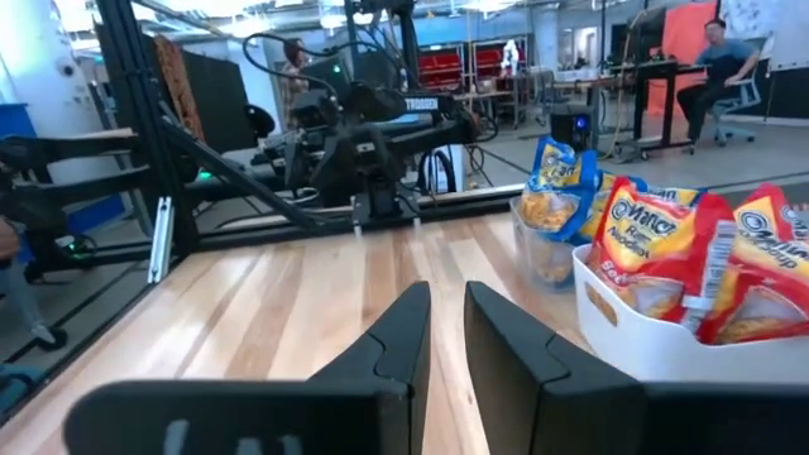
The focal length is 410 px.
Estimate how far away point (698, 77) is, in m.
4.089
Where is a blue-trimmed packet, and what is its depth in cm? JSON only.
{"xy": [560, 187], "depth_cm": 46.6}
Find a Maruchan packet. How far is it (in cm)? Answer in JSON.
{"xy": [664, 240], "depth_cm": 28.9}
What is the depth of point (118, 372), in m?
0.412
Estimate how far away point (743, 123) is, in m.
4.186
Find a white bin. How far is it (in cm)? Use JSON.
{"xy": [647, 346], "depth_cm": 28.6}
